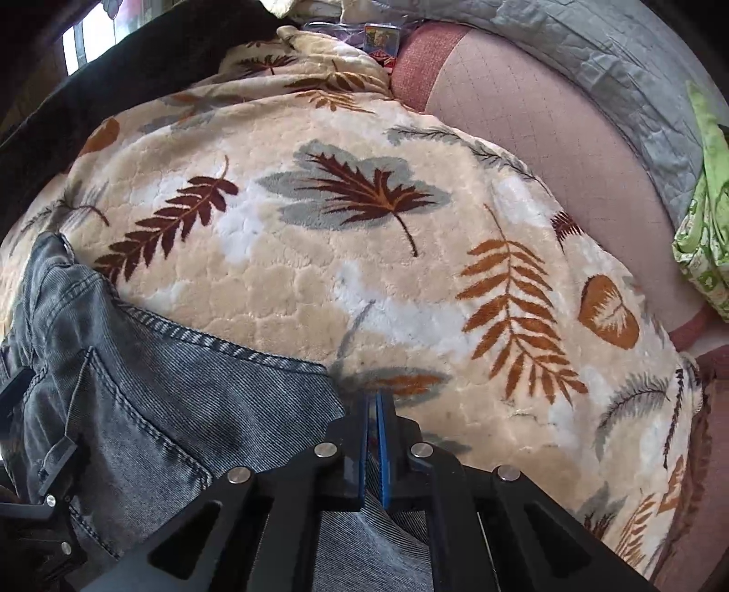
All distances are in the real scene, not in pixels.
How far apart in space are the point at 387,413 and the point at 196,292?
144 millimetres

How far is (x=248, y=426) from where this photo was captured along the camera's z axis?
123 millimetres

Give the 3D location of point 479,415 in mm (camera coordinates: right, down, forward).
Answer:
(73, 63, 169)

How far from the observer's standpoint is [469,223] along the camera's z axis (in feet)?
0.76

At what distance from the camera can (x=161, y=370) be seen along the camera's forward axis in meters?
0.12

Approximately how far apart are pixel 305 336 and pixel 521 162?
1.229ft

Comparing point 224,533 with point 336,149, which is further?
point 336,149

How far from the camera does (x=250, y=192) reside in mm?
195

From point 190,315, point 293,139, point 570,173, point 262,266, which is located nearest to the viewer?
point 190,315

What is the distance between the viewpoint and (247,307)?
16.3 cm

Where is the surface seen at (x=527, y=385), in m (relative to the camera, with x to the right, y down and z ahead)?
(0.113, 0.046, 0.174)

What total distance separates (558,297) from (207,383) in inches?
11.22

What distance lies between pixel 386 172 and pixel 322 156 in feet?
0.21

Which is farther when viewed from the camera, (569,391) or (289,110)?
(289,110)

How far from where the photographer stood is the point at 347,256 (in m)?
0.19

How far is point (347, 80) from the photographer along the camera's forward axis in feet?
0.96

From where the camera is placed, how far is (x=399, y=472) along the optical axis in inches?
2.77

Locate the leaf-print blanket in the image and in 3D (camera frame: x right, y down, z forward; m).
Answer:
(365, 273), at (-0.003, -0.032, 0.189)
